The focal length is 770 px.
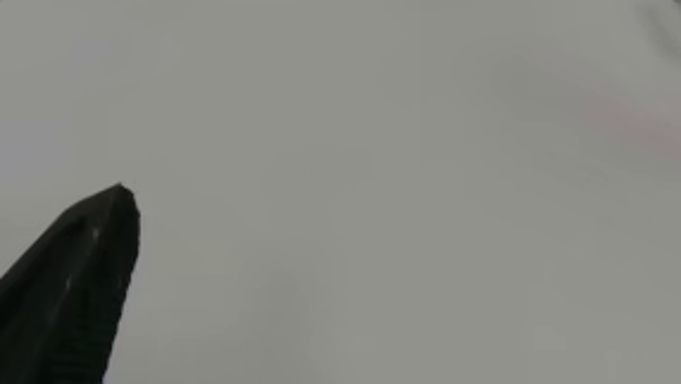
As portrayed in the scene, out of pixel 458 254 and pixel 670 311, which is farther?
pixel 458 254

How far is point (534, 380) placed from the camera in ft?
0.882

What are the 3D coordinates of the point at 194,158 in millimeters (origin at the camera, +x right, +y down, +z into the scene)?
(-72, -16, 384)

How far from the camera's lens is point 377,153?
378mm

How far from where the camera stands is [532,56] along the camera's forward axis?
1.449 feet

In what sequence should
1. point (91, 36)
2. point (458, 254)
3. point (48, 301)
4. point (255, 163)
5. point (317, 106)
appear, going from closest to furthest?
point (48, 301)
point (458, 254)
point (255, 163)
point (317, 106)
point (91, 36)

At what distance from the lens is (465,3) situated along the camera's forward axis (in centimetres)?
49.5

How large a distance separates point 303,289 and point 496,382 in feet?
0.283

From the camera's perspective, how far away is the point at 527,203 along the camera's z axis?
1.126ft

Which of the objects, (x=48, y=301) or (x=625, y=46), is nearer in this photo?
(x=48, y=301)

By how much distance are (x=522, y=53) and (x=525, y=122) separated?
7.0cm

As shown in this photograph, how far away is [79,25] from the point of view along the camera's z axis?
499 mm

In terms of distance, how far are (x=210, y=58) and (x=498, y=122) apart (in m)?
0.174

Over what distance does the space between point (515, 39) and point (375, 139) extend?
12.8cm

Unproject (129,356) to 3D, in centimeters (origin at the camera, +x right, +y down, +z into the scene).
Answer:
(-7.9, 6.2, 28.8)

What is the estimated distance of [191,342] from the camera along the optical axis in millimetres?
292

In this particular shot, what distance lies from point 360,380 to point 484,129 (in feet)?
0.544

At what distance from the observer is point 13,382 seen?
0.078 m

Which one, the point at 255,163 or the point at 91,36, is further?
the point at 91,36

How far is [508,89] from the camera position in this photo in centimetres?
41.6

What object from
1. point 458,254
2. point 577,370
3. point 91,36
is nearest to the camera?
point 577,370

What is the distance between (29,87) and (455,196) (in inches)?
9.97

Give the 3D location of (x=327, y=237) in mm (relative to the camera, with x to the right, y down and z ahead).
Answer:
(-5, 20, 333)
